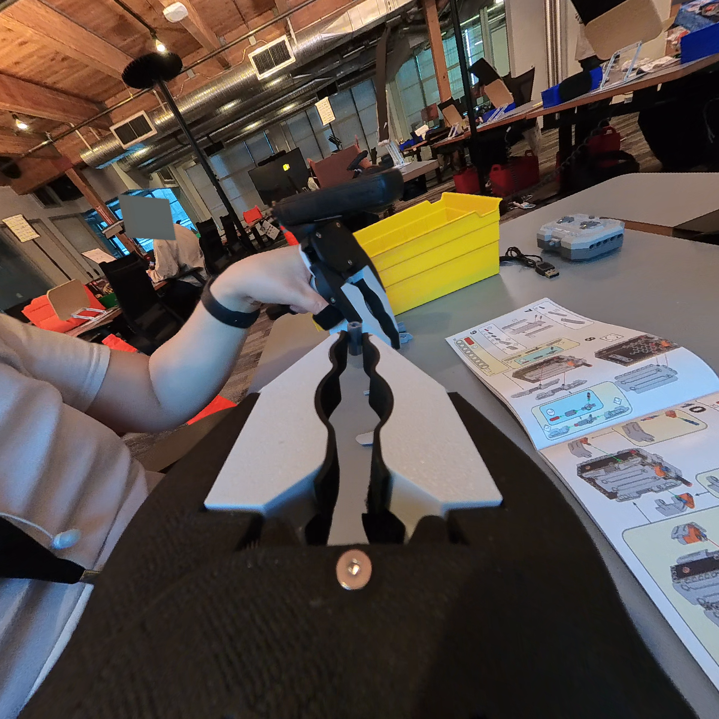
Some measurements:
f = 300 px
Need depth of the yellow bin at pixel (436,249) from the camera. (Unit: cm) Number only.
41
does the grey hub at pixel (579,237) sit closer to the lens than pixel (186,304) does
Yep.
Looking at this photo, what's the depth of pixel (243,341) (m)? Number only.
0.37
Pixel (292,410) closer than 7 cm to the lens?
Nope.
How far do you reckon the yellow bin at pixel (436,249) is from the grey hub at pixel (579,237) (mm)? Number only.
172
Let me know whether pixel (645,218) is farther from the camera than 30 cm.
Yep.
